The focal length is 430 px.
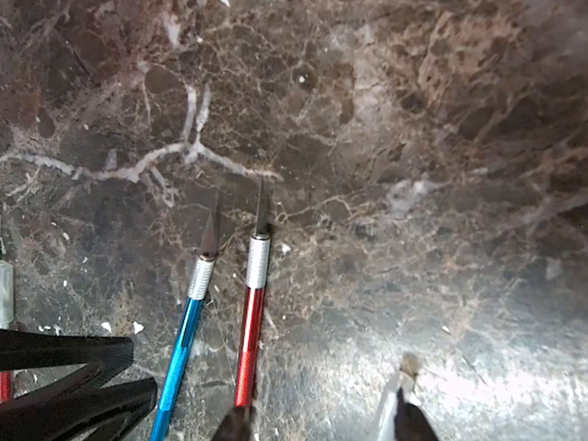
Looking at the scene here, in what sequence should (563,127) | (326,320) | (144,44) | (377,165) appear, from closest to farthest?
(563,127) < (377,165) < (326,320) < (144,44)

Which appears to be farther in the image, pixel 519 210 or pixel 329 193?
pixel 329 193

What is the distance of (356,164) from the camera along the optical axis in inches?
5.94

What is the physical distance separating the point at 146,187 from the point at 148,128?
27mm

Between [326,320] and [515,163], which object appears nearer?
[515,163]

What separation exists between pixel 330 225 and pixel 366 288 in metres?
0.025

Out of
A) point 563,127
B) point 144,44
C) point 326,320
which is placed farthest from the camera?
point 144,44

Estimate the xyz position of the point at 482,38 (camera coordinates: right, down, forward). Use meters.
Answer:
(0.055, -0.050, 0.119)

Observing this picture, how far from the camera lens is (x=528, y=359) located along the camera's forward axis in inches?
5.25

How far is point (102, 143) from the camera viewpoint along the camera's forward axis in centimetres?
22.8

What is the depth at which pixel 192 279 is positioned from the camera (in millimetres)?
212

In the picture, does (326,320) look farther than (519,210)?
Yes

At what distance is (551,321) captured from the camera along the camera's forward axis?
12.7 cm

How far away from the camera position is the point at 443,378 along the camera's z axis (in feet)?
0.493

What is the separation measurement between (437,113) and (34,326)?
0.296 m

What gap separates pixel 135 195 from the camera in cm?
22.1

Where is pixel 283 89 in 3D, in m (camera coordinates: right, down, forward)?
(-0.004, -0.046, 0.161)

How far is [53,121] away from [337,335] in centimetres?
19.3

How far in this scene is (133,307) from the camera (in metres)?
0.241

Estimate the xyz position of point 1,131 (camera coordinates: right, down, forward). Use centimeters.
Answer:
(-18.4, -5.4, 28.2)

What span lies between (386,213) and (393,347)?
4.6cm

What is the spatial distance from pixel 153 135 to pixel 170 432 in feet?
0.482

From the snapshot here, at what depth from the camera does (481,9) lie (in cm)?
11.8
